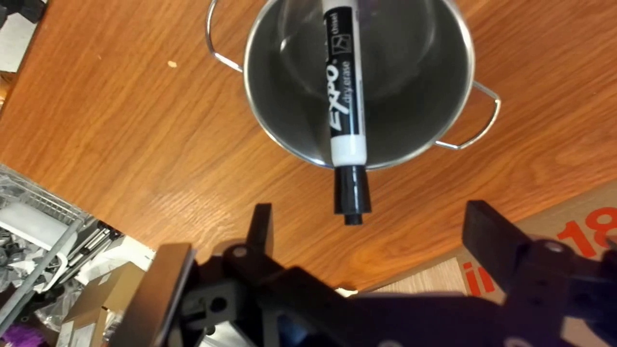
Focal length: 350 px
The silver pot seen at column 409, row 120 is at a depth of 0.188 metres.
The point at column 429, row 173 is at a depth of 0.261 metres.
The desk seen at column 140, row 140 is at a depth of 0.271 metres.
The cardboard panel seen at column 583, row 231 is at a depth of 0.248 metres.
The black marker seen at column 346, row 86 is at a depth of 0.156 metres.
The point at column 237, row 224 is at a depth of 0.320 metres.
